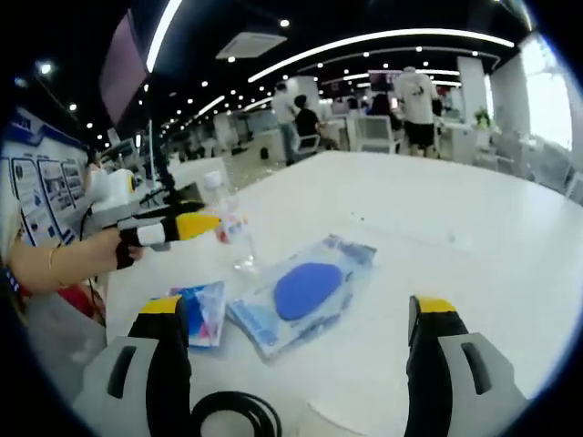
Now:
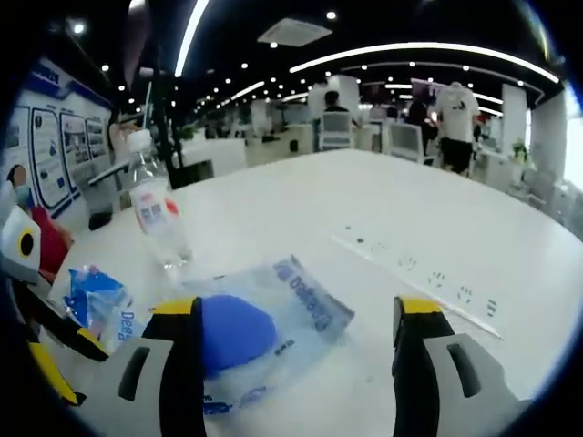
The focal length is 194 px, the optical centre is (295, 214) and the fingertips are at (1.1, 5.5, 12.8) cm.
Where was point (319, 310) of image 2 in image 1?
[358, 254]
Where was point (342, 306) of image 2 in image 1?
[369, 247]
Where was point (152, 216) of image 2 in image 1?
[236, 229]
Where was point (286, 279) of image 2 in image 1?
[334, 246]
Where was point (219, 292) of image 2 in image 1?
[297, 264]
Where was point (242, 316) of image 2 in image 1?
[319, 270]
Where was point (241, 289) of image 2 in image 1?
[310, 258]
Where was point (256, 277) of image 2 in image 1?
[314, 251]
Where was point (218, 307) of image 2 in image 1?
[301, 271]
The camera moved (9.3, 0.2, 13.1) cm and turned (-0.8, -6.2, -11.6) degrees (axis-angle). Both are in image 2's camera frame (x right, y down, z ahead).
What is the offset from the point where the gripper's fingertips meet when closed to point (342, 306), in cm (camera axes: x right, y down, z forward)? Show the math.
In image 1: (369, 247)
Lens distortion: too large to triangulate
Estimated depth ≈ 13.1 cm
Right of the camera ≈ 3.5 cm
Down from the camera ≈ 6.9 cm
Offset = (right, down, depth) − fingertips = (3.5, 6.9, 13.1) − (1.1, 5.5, 12.8) = (2.4, 1.4, 0.3) cm
Between the fingers? maybe
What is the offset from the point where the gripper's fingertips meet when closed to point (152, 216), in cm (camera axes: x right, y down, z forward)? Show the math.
In image 1: (236, 229)
Lens distortion: too large to triangulate
Estimated depth ≈ 17.2 cm
Right of the camera ≈ -15.9 cm
Down from the camera ≈ 0.2 cm
Offset = (right, down, depth) − fingertips = (-15.9, 0.2, 17.2) − (1.1, 5.5, 12.8) = (-17.0, -5.3, 4.4) cm
Between the fingers? no
